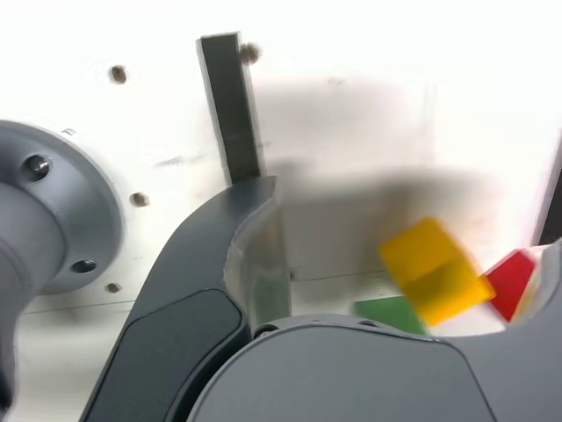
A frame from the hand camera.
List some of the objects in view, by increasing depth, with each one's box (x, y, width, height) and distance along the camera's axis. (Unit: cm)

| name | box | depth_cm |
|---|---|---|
| dark metal bar | [199, 33, 63, 151] | 16.7 |
| yellow block | [379, 218, 116, 107] | 18.9 |
| dark metal bar | [533, 141, 29, 104] | 21.9 |
| red block | [486, 251, 49, 71] | 22.3 |
| green block | [354, 296, 74, 39] | 22.7 |

